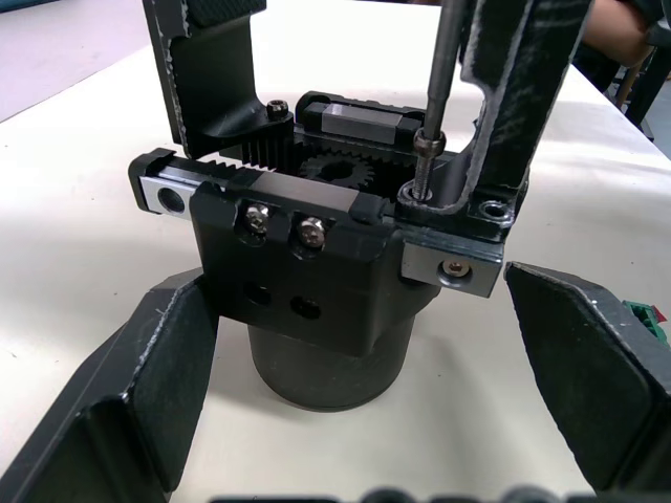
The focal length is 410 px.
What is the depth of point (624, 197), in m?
0.194
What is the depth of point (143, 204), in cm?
9.1
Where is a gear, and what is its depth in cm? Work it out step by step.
Pixel: (341, 170)
Edge pixels: (303, 162), (372, 176)
Apparent size = √((372 − 303)² + (176 − 162)²) = 70 px
Real size ≈ 1.7 cm
Depth = focal length × real size / apparent size = 410 × 1.7 / 70 = 10.0 cm
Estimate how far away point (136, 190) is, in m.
0.089
